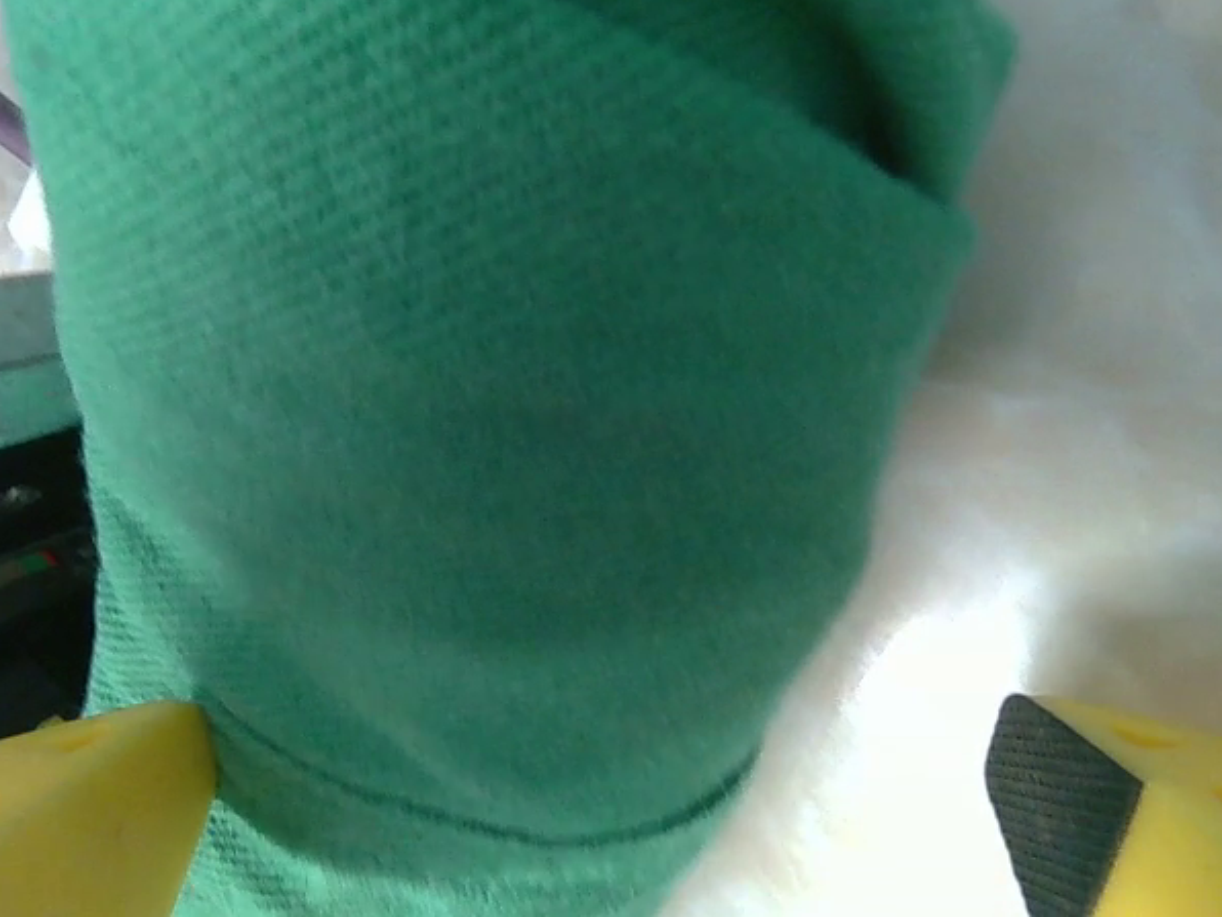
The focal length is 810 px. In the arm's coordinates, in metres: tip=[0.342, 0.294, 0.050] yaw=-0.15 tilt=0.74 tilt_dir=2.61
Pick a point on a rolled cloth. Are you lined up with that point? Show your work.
Rolled cloth: pixel (480, 343)
Where the gripper would land, going straight down: (606, 738)
Error right in the image ≈ 0.007 m (measured parallel to the ground, though from here the point appears left of the landing spot)
Error up in the image ≈ 0.048 m
Image right, in the arm's axes = (cos(yaw), sin(yaw)) = (cos(-0.15), sin(-0.15)) = (0.989, -0.149)
Image up, in the arm's axes = (-sin(yaw), cos(yaw)) = (0.149, 0.989)
Move = error right · image right + error up · image up = 0.007 · (0.989, -0.149) + 0.048 · (0.149, 0.989) = (0.014, 0.046) m
Goal = tip + move = (0.342, 0.294) + (0.014, 0.046) = (0.356, 0.340) m
Length of the move = √(0.014² + 0.046²) = 0.048 m
Lined up (within 0.02 m)? 0.048 ≥ 0.02, so no
